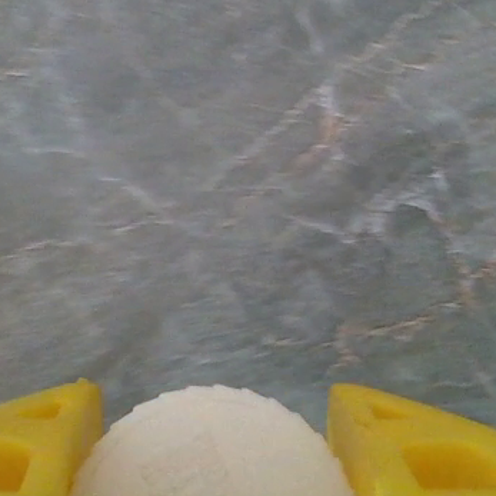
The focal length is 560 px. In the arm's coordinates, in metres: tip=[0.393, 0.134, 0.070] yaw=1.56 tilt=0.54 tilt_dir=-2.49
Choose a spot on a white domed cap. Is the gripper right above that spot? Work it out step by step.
White domed cap: at (209, 470)
Going straight down, the gripper lands at: (221, 411)
Offset right in the image ~ 0.006 m, after correcting for the viewing angle (in raw pixels, the point is left of the landing spot)
Offset up in the image ~ 0.002 m
Image right, in the arm's axes = (cos(yaw), sin(yaw)) = (cos(1.56), sin(1.56)) = (0.011, 1.000)
Image up, in the arm's axes = (-sin(yaw), cos(yaw)) = (-1.000, 0.011)
Move = offset right * image right + offset up * image up = 0.006 * (0.011, 1.000) + 0.002 * (-1.000, 0.011) = (-0.002, 0.006) m
Goal = tip + move = (0.393, 0.134) + (-0.002, 0.006) = (0.391, 0.140) m
Length of the move = sqrt((-0.002)**2 + 0.006**2) = 0.006 m
Lined up (within 0.02 m)? 0.006 < 0.02, so yes
